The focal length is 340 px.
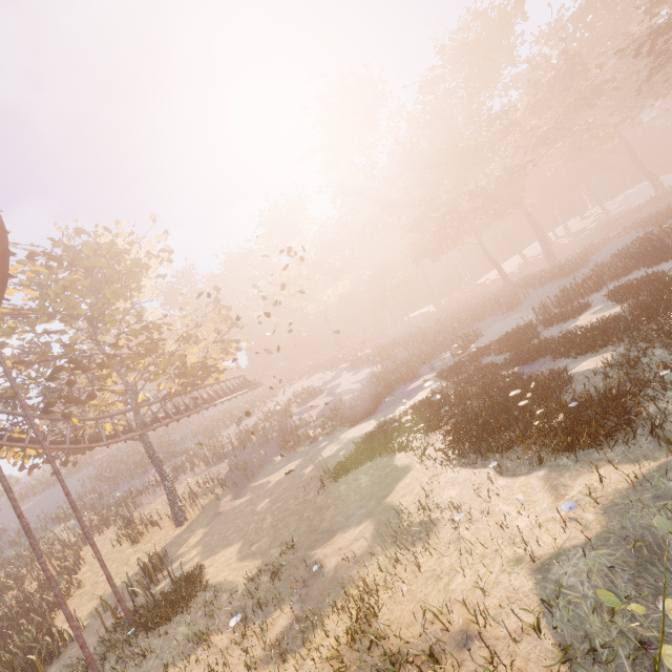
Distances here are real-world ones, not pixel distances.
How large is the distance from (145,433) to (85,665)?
514 inches

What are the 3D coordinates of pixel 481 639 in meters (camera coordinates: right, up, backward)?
(2.03, -4.25, -4.70)

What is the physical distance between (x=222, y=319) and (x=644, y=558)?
24855 mm

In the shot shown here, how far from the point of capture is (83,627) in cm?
1456

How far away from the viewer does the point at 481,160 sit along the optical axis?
4388 centimetres

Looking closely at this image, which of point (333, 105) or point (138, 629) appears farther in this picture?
point (333, 105)

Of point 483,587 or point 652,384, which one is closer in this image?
point 483,587

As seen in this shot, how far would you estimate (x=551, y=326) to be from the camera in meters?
18.4

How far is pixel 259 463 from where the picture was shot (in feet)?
80.4

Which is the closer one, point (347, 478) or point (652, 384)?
point (652, 384)

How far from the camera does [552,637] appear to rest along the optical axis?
4367mm

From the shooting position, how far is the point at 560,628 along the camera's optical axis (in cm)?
442

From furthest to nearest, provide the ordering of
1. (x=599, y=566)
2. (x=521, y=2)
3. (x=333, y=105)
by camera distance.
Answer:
(x=333, y=105) > (x=521, y=2) > (x=599, y=566)

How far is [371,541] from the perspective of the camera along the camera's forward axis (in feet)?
30.7

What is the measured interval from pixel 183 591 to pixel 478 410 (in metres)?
12.8

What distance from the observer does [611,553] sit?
498cm

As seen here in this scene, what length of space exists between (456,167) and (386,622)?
47881 millimetres

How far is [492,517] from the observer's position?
699 centimetres

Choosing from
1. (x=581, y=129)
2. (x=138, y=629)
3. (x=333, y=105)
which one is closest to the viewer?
(x=138, y=629)

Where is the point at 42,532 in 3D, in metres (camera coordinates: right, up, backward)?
(-28.00, -18.79, -32.06)

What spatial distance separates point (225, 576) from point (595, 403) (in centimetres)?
1281

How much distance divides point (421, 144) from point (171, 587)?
5872 centimetres

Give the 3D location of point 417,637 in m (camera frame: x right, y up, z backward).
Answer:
(1.34, -4.98, -5.55)
